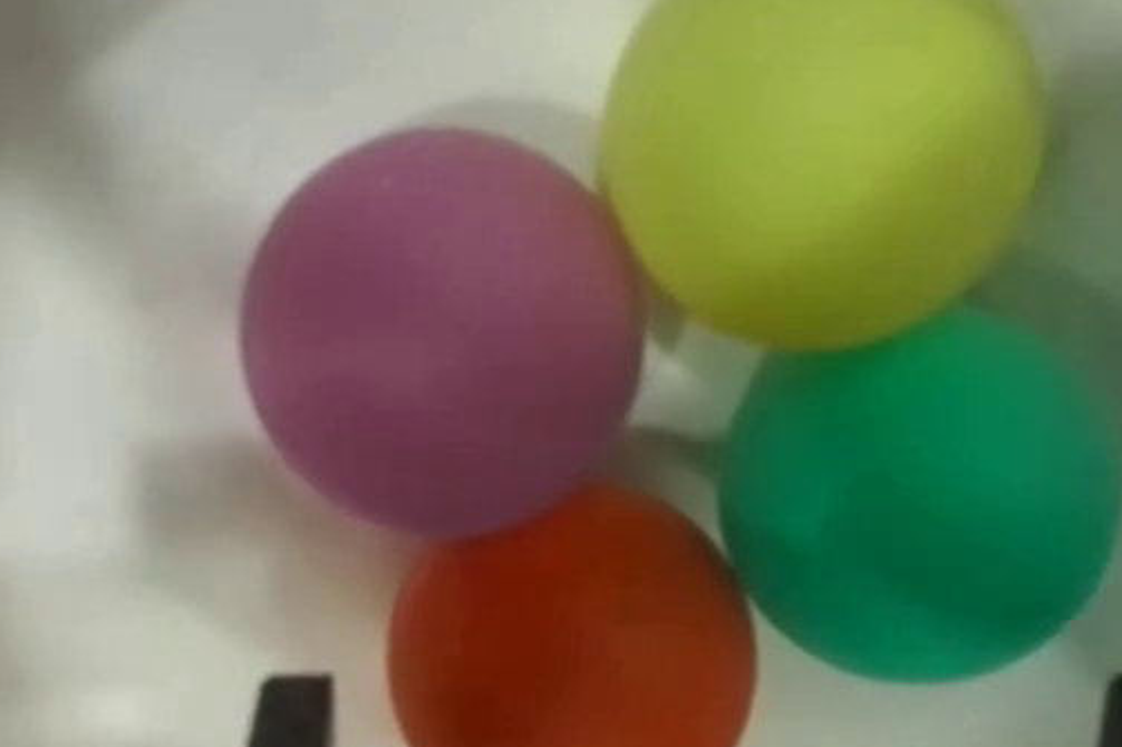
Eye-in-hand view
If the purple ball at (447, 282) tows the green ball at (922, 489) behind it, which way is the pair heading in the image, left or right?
Left
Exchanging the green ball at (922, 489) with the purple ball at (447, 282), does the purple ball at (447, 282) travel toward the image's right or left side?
Right
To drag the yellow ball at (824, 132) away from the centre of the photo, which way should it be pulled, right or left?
Right
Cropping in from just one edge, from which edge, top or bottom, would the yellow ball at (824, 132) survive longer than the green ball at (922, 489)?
Bottom
